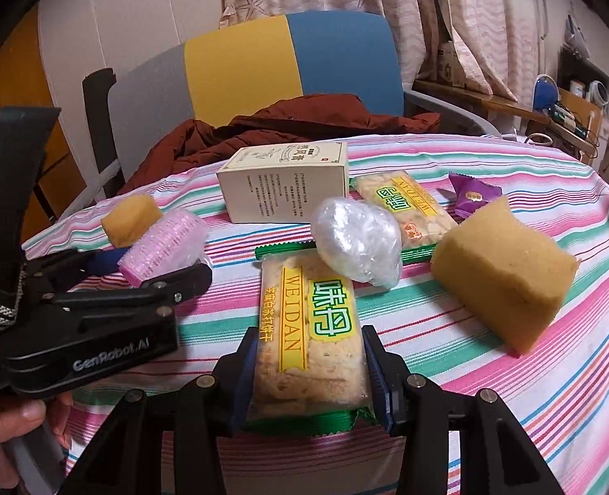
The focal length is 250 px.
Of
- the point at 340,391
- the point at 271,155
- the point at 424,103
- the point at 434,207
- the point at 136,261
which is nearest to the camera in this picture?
the point at 340,391

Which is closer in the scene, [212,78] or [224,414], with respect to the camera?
[224,414]

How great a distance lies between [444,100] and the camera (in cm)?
77.8

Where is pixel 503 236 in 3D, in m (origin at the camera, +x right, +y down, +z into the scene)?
(0.099, -0.008, 0.097)

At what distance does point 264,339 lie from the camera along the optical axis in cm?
10.5

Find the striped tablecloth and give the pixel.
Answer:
[516,389]

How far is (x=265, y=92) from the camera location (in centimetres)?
72.0

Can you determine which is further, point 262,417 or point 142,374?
point 142,374

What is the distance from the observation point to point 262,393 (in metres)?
0.09

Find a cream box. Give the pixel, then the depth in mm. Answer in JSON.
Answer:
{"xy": [287, 189], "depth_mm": 177}

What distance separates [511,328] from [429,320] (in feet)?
0.16

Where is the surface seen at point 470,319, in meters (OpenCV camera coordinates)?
(0.093, 0.039, 0.115)

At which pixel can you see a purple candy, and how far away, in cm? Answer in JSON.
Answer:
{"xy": [473, 195], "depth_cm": 16.4}

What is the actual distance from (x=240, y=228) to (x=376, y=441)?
17.5 centimetres

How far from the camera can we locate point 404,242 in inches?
5.87

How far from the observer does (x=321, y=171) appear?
164 millimetres

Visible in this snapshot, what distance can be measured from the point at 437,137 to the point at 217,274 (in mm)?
357

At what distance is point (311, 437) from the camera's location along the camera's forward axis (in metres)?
0.08

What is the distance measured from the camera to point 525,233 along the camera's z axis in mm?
92

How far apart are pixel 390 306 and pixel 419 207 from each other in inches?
3.05

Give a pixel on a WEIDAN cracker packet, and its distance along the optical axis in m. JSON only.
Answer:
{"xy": [312, 336], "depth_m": 0.102}
